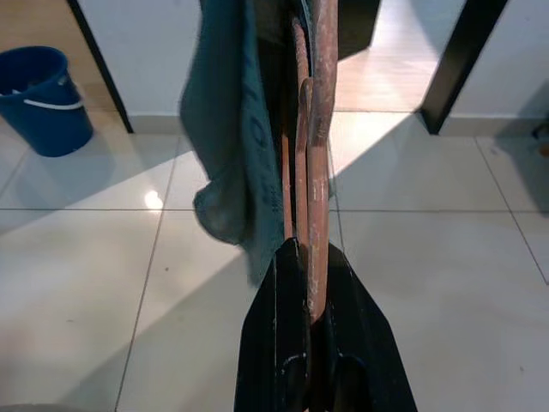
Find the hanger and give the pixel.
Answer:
[310,137]

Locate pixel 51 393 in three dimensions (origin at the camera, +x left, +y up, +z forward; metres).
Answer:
(0.520, -0.448, 0.804)

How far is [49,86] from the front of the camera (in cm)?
97.1

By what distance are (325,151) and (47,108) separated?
1189mm

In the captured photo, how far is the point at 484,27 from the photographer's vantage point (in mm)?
909

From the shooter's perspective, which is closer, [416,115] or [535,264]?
[535,264]

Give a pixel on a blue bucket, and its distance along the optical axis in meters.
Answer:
(39, 99), 0.975 meters

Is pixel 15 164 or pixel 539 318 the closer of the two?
pixel 539 318

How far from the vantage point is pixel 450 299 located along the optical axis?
0.88 meters

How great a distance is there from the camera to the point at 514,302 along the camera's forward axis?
869 mm

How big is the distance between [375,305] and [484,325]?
3.150ft

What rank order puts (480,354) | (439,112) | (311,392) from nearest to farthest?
(311,392), (480,354), (439,112)

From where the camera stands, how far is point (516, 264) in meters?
0.92

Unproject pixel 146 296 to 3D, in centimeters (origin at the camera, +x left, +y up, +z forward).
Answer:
(33.7, -24.9, 90.3)

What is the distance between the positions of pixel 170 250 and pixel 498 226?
93.3 centimetres

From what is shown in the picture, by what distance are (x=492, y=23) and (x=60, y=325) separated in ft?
4.42

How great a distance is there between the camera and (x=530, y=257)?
36.46 inches

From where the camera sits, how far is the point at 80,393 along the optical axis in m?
0.80

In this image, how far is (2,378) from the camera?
81.3 cm
